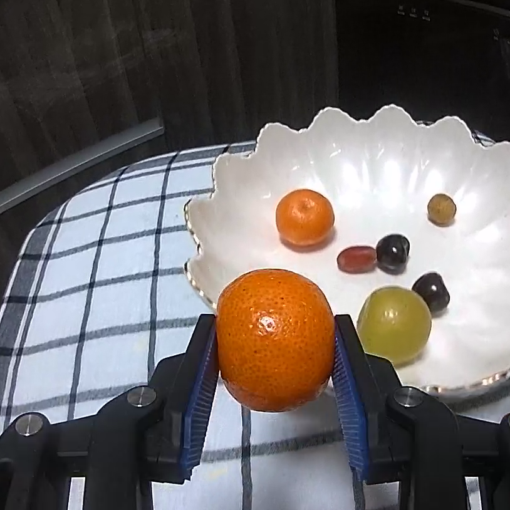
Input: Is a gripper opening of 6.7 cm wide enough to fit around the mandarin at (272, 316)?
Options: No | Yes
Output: Yes
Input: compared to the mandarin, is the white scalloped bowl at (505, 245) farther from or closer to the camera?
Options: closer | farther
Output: farther
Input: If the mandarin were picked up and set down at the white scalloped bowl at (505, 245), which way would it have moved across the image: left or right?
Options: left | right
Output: right
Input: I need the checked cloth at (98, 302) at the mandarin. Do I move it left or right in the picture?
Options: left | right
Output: right
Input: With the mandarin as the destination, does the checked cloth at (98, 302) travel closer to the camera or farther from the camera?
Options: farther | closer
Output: closer
